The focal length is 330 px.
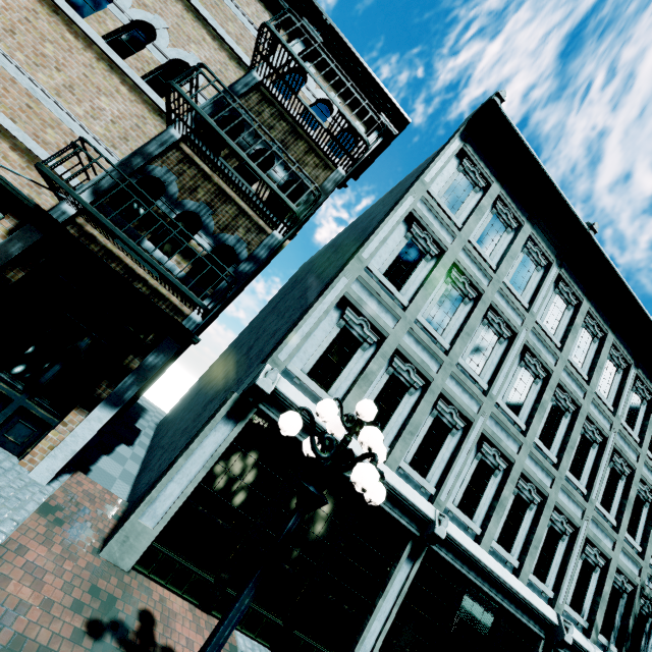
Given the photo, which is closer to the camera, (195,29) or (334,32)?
(195,29)

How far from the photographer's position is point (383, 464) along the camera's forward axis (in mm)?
6855

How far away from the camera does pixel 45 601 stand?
3.62 metres

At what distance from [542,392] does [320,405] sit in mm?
8796

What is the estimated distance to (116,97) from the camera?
22.0 ft

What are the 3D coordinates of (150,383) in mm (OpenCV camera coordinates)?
(-7484, 2451, 13883)

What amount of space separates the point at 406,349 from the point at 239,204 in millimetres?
5117

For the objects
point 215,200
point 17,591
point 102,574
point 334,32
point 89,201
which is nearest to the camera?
point 17,591

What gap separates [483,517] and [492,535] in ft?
1.33

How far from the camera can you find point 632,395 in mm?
11477

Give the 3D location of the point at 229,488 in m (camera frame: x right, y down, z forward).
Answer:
(-1.72, 2.91, 5.84)

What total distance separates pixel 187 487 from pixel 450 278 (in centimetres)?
750

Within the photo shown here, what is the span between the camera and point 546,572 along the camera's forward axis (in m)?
8.81

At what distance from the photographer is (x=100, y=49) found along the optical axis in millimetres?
6680

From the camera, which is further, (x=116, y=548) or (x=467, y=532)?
(x=467, y=532)

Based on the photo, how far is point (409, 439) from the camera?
7301mm

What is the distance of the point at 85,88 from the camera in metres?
6.50

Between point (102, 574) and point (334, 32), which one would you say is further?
point (334, 32)

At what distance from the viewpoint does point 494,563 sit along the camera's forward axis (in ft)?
25.4

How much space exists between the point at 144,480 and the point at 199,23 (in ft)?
35.4

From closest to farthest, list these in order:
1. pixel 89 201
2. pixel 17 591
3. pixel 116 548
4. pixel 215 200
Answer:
pixel 17 591
pixel 116 548
pixel 89 201
pixel 215 200

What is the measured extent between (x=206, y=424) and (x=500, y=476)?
757 cm

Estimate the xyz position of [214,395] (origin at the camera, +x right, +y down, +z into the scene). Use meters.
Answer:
(-3.07, 1.92, 8.96)
